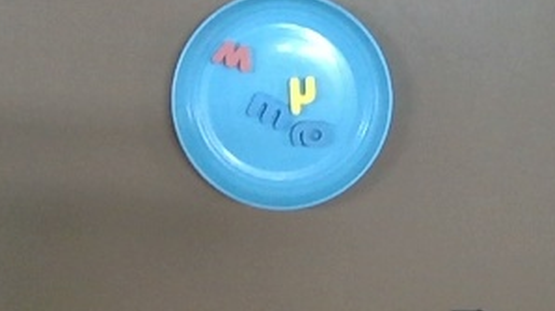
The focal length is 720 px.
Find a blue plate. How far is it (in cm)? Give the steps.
Location: (244, 159)
Edge pixels: (172, 100), (392, 100)
Size in pixels = 392 - 172 = 220 px
True size ~ 19.8 cm
Depth = focal length * true size / size in pixels = 720 * 19.8 / 220 = 64.8 cm
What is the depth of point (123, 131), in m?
0.676
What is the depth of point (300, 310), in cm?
68.0
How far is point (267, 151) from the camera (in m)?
0.667
